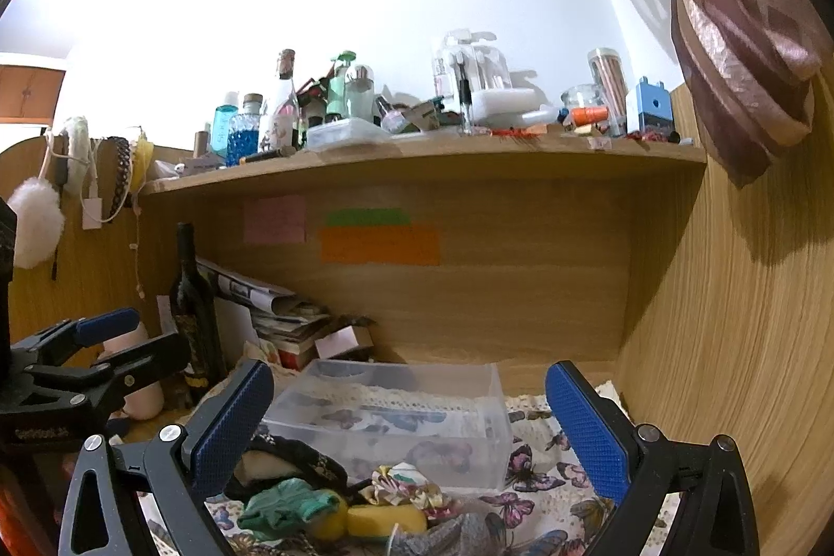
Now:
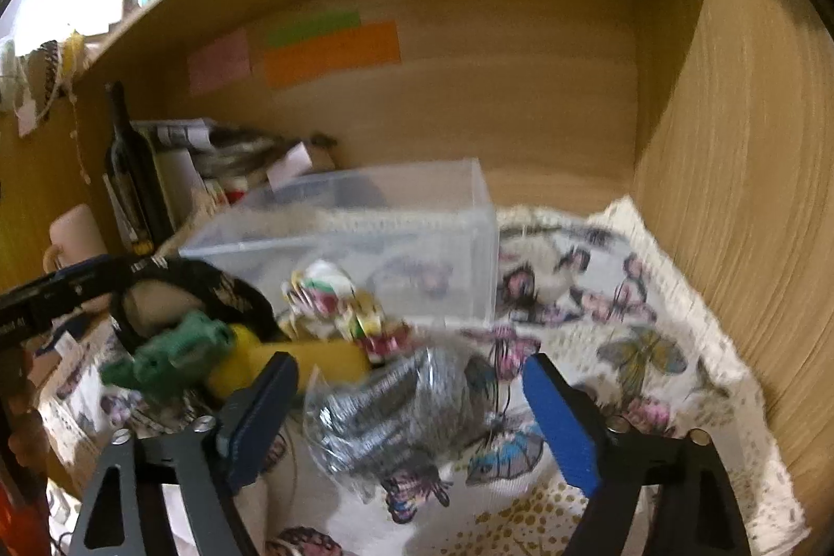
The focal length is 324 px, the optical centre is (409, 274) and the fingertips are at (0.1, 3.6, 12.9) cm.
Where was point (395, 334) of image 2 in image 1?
[448, 506]
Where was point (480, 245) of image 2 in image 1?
[495, 437]
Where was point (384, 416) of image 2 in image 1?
[441, 551]
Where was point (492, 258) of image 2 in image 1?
[504, 448]
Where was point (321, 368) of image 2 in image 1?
[399, 524]
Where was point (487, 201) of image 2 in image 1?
[500, 394]
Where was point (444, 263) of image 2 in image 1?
[466, 444]
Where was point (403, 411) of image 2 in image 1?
[452, 548]
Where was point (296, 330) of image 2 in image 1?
[378, 499]
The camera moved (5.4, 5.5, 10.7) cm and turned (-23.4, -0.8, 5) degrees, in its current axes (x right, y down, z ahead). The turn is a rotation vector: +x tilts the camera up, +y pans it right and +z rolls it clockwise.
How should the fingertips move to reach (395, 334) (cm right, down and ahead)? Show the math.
Same point in image 1: (448, 506)
Lens distortion: too large to triangulate
Depth ≈ 15.6 cm
Right of the camera = (x − centre x) × depth / focal length = (395 − 409) × 15.6 / 324 = -0.7 cm
Down from the camera = (y − centre y) × depth / focal length = (334 − 274) × 15.6 / 324 = 2.9 cm
From the fingertips = (right, down, depth) − fingertips = (-0.7, 2.9, 15.6) − (0.1, 3.6, 12.9) = (-0.8, -0.7, 2.7) cm
Would the fingertips close on that exact spot? no
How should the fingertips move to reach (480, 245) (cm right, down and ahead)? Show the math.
Same point in image 1: (495, 437)
Lens distortion: too large to triangulate
Depth ≈ 19.5 cm
Right of the camera = (x − centre x) × depth / focal length = (480 − 409) × 19.5 / 324 = 4.3 cm
Down from the camera = (y − centre y) × depth / focal length = (245 − 274) × 19.5 / 324 = -1.7 cm
From the fingertips = (right, down, depth) − fingertips = (4.3, -1.7, 19.5) − (0.1, 3.6, 12.9) = (4.2, -5.3, 6.6) cm
Would the fingertips close on that exact spot? no
